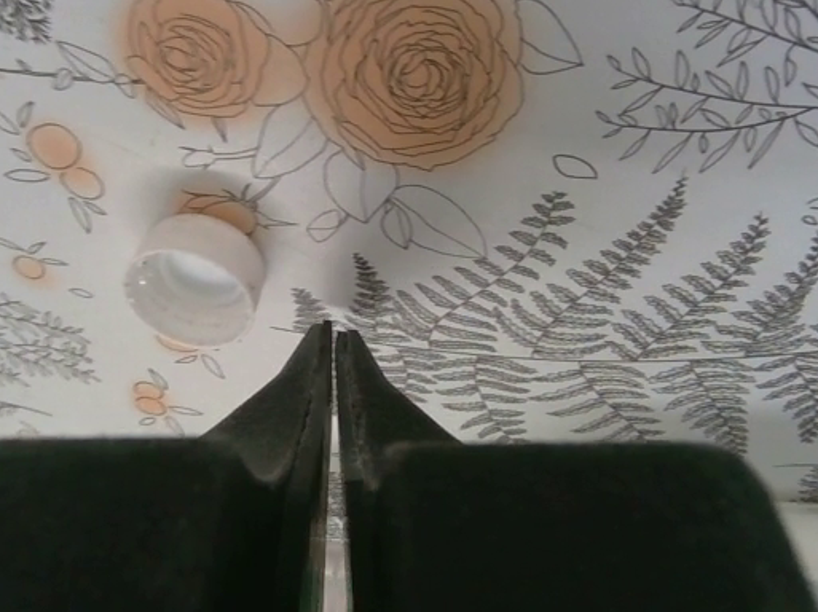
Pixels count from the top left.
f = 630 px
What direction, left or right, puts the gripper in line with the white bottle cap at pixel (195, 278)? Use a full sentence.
With the gripper as reference, the white bottle cap at pixel (195, 278) sits to the left.
